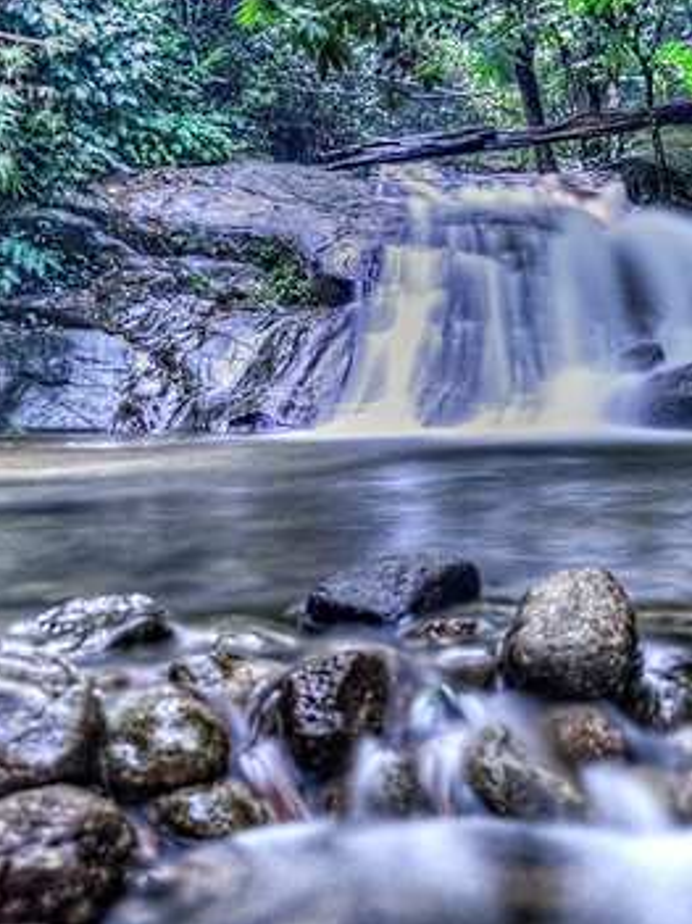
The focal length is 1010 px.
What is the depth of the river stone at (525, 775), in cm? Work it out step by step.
Edge pixels: (475, 735), (579, 818)
True span: about 35.5 cm
Span in pixels = sqrt((579 - 475)^2 + (818 - 735)^2) = 133 px
Distance = focal length * true span / span in pixels = 1010 * 35.5 / 133 = 269.6 cm
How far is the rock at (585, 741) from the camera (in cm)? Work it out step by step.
Edge pixels: (546, 736), (624, 736)
True span: about 22.6 cm
Span in pixels = 624 - 546 = 78 px
Distance = focal length * true span / span in pixels = 1010 * 22.6 / 78 = 292.6 cm
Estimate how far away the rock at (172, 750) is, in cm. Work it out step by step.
Edge pixels: (99, 747), (229, 746)
True span: about 34.1 cm
Span in pixels = sqrt((229 - 99)^2 + (747 - 746)^2) = 130 px
Distance = focal length * true span / span in pixels = 1010 * 34.1 / 130 = 264.9 cm
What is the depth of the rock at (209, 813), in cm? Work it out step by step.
Edge pixels: (155, 823), (263, 800)
True span: about 28.1 cm
Span in pixels = sqrt((263 - 155)^2 + (823 - 800)^2) = 110 px
Distance = focal length * true span / span in pixels = 1010 * 28.1 / 110 = 258.0 cm
